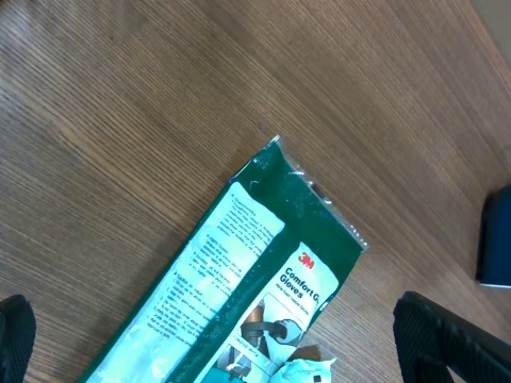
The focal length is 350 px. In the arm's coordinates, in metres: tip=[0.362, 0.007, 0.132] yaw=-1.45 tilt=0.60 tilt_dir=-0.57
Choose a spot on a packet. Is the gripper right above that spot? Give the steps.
Packet: pixel (231, 304)
Going straight down, the gripper lands at: (124, 241)
Offset right in the image ≈ 0.074 m
Offset up in the image ≈ -0.047 m
Image right, in the arm's axes = (cos(yaw), sin(yaw)) = (cos(-1.45), sin(-1.45)) = (0.121, -0.993)
Image up, in the arm's axes = (-sin(yaw), cos(yaw)) = (0.993, 0.121)
Move = offset right * image right + offset up * image up = 0.074 * (0.121, -0.993) + (-0.047) * (0.993, 0.121) = (-0.038, -0.079) m
New position = tip + move = (0.362, 0.007) + (-0.038, -0.079) = (0.324, -0.072) m
Length of the move = sqrt((-0.038)^2 + (-0.079)^2) = 0.088 m
Lined up (within 0.02 m)? 0.088 >= 0.02, so no
